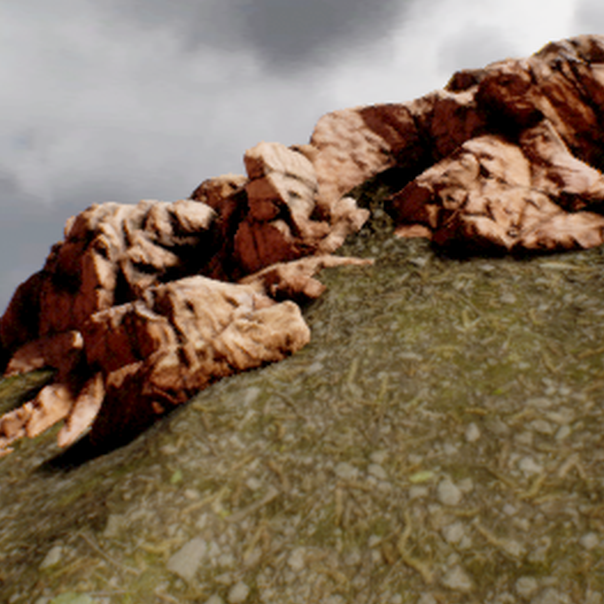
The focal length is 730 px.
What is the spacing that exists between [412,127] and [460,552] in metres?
38.4

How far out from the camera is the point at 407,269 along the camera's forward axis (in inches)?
1678

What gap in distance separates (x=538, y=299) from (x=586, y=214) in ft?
27.9

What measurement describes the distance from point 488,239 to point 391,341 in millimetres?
10345

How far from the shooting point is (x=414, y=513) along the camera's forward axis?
26.0m

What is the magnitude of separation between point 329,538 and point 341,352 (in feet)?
37.0

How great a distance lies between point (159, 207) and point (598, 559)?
45148 millimetres

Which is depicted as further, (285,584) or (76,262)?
(76,262)

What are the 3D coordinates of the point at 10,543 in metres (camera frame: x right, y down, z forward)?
(-10.66, 8.57, 29.93)

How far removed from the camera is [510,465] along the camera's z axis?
27.0m

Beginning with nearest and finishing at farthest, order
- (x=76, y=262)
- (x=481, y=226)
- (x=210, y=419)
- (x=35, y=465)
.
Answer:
(x=210, y=419) < (x=35, y=465) < (x=481, y=226) < (x=76, y=262)

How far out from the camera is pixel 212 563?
1017 inches

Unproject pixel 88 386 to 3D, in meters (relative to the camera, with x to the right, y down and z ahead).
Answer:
(-12.22, 4.53, 44.96)

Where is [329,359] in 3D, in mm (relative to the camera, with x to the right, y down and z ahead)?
(1384, 2476, 35579)

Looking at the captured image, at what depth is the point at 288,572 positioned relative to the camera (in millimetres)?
24980

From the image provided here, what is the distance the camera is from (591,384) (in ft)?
97.7

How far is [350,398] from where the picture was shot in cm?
3245

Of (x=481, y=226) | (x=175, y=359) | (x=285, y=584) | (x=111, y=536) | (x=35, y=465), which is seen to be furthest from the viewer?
(x=481, y=226)

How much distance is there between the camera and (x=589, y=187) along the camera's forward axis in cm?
4258

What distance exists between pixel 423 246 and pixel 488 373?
45.1 feet

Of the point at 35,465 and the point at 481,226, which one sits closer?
the point at 35,465

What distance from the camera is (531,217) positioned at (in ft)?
142

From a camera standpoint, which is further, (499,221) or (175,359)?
(499,221)
